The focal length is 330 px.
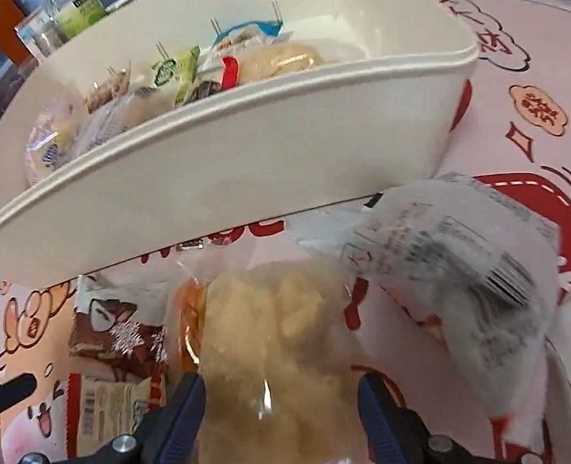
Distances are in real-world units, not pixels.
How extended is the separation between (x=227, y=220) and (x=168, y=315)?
0.058 metres

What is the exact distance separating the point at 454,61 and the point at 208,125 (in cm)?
8.8

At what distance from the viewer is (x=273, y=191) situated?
15.4cm

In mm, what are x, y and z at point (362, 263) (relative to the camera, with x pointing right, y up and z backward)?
(25, -10, -106)

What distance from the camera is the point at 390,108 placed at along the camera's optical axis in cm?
11.3

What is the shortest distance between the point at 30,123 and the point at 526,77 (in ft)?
1.432

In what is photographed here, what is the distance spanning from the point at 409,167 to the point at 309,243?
7.1 cm

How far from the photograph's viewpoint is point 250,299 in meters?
0.125

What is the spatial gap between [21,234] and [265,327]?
0.139 metres

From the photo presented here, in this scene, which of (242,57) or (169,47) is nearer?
(242,57)

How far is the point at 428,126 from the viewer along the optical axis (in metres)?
0.124

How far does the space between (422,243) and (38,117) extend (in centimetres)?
29.7

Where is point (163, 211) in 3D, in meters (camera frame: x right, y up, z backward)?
(-0.058, 0.011, -0.153)

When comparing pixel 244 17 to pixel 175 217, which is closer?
pixel 175 217

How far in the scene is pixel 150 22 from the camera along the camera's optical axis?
259mm

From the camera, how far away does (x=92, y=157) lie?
11.0 centimetres

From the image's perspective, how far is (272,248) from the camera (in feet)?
0.566

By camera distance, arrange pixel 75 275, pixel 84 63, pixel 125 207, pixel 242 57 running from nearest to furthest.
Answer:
pixel 125 207
pixel 75 275
pixel 242 57
pixel 84 63

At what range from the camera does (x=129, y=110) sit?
0.205 meters

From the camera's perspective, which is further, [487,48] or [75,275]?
[487,48]

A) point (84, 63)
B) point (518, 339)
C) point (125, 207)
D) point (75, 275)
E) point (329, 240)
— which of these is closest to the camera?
point (518, 339)

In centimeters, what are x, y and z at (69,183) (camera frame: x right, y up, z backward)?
(-8.9, 2.4, -11.7)

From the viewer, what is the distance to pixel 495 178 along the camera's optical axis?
16.3 centimetres
